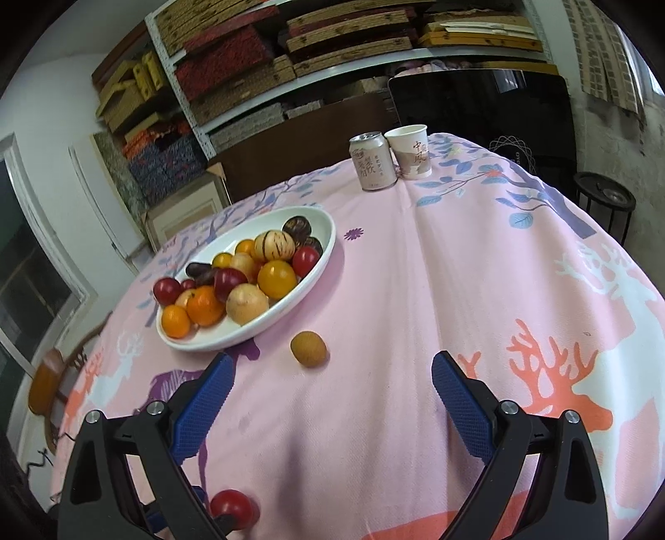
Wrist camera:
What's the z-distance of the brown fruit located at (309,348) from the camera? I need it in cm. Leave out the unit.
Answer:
18.4
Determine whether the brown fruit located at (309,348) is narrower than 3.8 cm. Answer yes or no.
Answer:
yes
